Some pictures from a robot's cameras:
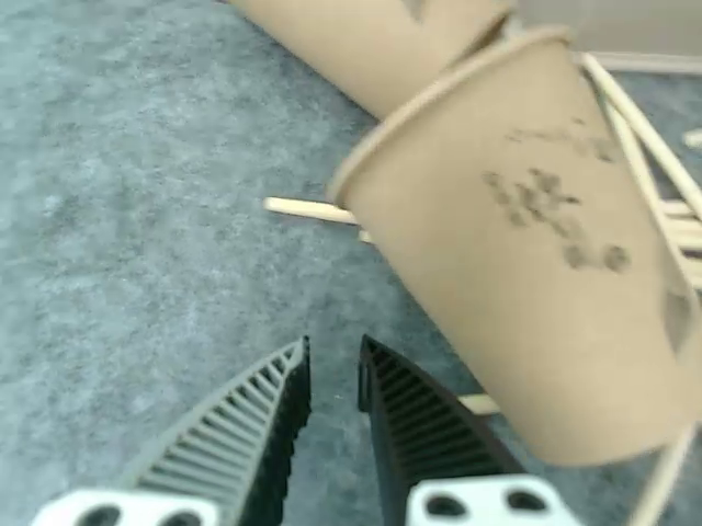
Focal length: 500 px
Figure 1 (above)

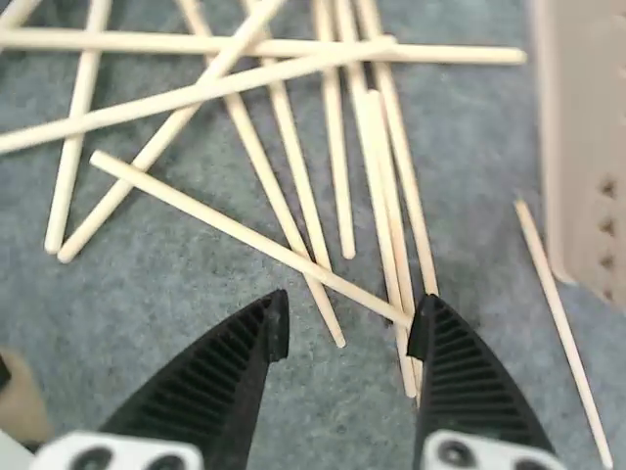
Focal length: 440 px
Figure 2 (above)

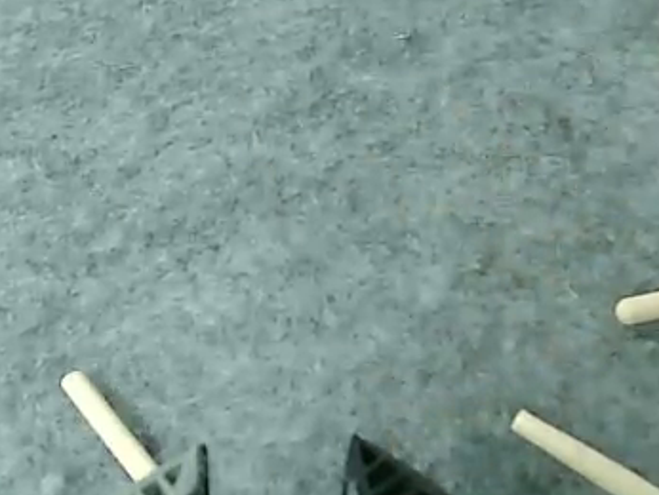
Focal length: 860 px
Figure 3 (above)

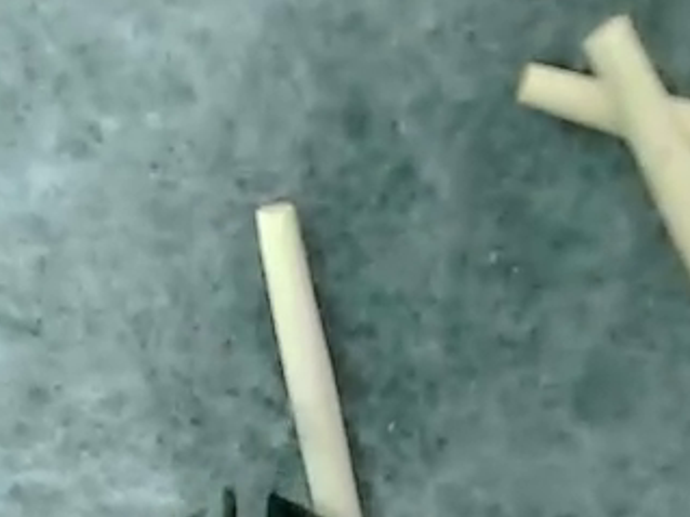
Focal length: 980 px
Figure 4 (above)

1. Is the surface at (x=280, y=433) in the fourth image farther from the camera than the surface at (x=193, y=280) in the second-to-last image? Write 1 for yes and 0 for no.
0
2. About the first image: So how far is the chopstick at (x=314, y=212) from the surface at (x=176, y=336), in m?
0.058
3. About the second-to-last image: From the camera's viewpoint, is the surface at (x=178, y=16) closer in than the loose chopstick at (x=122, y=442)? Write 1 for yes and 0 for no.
0
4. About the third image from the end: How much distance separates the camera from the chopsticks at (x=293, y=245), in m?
0.195
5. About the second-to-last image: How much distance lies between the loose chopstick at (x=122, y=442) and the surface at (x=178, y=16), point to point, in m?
0.102
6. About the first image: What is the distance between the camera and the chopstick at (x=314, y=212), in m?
0.160
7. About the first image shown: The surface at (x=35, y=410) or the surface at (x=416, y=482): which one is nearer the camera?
surface at (x=416, y=482)
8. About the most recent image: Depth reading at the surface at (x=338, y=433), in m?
0.125
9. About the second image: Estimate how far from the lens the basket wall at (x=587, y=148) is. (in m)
0.178
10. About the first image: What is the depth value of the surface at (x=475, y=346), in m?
0.121
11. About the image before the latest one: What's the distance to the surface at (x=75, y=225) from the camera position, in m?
0.181
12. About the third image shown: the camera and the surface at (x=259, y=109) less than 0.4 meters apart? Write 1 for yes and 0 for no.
1
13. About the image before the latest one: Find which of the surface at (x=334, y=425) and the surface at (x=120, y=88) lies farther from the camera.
surface at (x=120, y=88)
